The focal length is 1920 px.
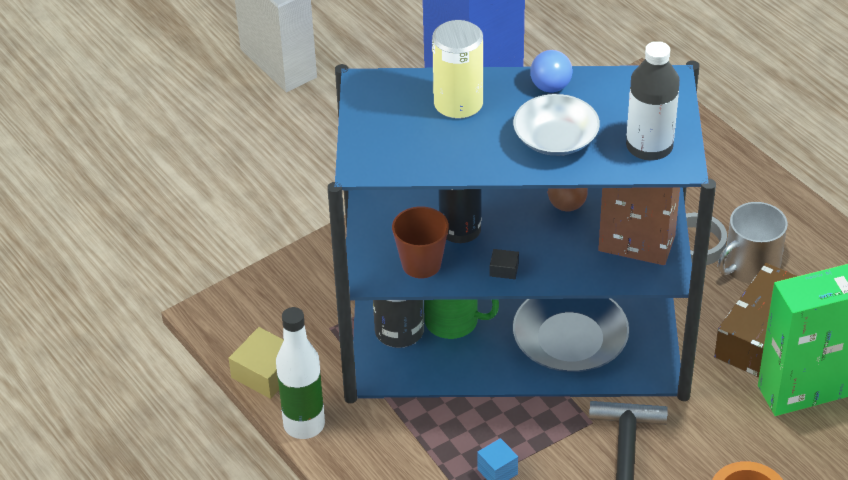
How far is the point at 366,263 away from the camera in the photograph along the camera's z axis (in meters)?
2.680

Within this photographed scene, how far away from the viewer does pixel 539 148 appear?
248.4 cm

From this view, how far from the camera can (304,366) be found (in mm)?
2639

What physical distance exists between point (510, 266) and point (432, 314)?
9.35 inches

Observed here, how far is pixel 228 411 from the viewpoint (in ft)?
13.126

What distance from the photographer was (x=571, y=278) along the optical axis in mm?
2652

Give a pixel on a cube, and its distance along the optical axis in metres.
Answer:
[497,461], 2.654 metres

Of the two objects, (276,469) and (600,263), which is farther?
(276,469)

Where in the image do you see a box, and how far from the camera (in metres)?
(257,362), 2.784 metres

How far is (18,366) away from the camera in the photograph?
409.9cm

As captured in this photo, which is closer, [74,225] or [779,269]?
[779,269]

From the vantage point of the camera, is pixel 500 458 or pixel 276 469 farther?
pixel 276 469

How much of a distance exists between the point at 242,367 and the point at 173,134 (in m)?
1.896

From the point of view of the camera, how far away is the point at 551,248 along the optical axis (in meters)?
2.693

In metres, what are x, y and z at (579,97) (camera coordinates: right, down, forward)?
(0.210, -0.193, 2.595)

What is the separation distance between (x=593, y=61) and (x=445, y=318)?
2039mm

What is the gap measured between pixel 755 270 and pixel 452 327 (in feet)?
1.552

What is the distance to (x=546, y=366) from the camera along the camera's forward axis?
2787 millimetres

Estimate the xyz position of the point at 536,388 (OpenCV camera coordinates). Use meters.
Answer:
(0.164, 0.216, 2.790)
